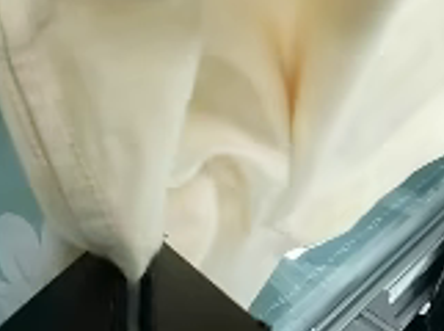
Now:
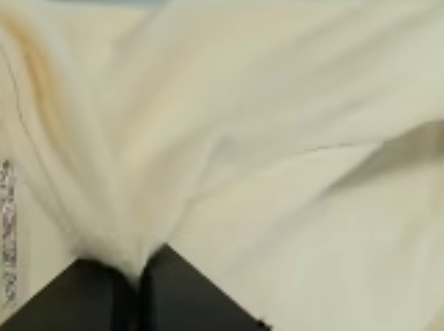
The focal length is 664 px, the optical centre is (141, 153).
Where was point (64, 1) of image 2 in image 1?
out of view
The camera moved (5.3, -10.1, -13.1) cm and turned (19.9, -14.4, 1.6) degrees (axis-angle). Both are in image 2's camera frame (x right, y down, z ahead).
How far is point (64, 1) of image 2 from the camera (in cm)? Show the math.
In image 1: out of view, so can't triangulate
Estimated depth ≈ 25.9 cm
